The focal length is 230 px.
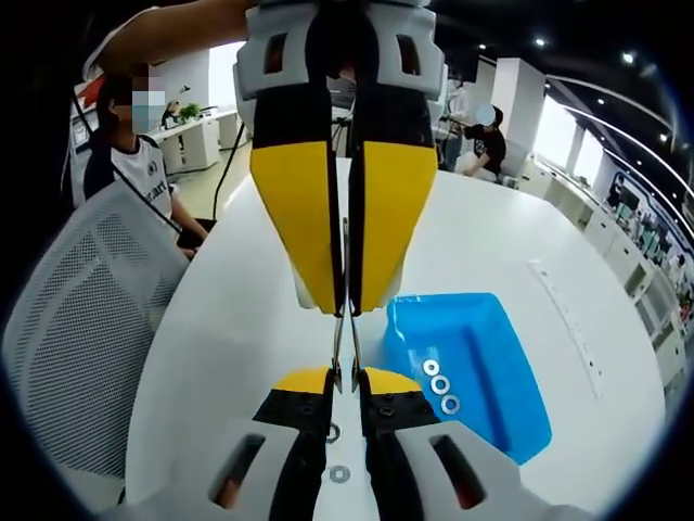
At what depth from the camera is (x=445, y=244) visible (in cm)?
35.1

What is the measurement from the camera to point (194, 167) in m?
2.549

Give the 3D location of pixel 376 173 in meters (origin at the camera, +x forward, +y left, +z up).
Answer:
(0.054, -0.007, 0.023)

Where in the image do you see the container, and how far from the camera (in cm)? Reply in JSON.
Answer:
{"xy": [489, 369], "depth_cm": 18.4}

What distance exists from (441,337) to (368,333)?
0.079 meters

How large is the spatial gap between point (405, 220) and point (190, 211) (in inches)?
91.68

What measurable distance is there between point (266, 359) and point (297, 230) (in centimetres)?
17.5

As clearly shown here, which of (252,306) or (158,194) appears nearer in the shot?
(252,306)

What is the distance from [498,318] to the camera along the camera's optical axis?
0.188 meters

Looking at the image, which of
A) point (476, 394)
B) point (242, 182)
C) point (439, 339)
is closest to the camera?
point (476, 394)

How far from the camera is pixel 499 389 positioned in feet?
0.537

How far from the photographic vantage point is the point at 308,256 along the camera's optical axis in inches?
2.26

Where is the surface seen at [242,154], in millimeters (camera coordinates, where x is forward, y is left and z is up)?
(3055, 1699, 1750)

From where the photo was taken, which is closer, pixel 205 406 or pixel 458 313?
pixel 205 406

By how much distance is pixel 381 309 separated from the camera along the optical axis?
0.804ft

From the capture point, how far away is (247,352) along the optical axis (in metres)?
0.190

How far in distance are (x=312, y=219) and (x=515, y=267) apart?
406mm

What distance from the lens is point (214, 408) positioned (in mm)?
142
